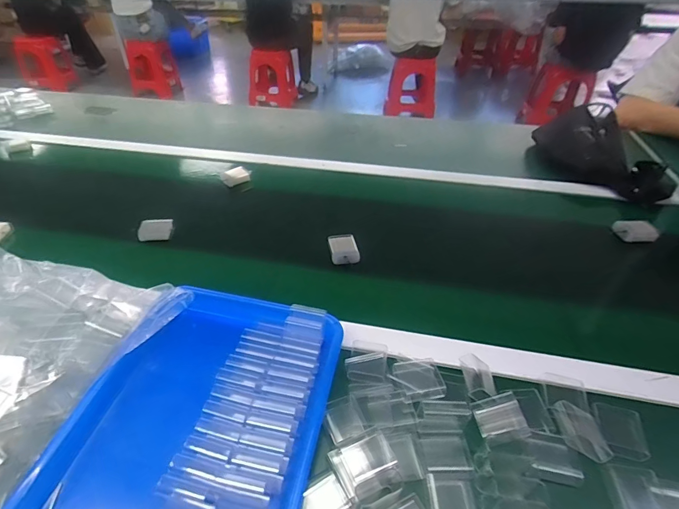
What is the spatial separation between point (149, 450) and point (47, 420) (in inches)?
4.42

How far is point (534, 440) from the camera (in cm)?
40.7

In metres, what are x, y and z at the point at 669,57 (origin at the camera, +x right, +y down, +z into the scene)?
(0.873, -0.524, 1.116)

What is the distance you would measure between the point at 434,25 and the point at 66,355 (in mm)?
2637

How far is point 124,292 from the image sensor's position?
0.491 metres

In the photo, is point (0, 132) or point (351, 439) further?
point (0, 132)

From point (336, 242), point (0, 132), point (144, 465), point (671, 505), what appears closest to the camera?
point (671, 505)

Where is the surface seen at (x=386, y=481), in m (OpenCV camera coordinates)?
(0.043, 0.214, 0.376)

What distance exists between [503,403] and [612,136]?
0.706m

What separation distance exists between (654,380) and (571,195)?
44.6 centimetres

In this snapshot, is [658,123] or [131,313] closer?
[131,313]

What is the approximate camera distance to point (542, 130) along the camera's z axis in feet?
3.110

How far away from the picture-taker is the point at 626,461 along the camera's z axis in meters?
0.395

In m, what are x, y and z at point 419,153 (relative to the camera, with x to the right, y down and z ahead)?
(0.215, -0.280, 1.106)

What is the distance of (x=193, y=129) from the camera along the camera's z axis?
1.107 meters

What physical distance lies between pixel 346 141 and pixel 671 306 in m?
1.068

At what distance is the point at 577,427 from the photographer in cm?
41.5

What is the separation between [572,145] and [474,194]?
9.49 inches

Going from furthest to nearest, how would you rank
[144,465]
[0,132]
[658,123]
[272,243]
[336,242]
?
[658,123], [0,132], [272,243], [336,242], [144,465]

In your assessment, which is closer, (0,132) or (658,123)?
(0,132)

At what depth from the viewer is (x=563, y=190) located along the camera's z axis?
0.840 metres

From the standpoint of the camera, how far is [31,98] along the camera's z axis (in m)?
1.041

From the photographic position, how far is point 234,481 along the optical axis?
1.182 ft
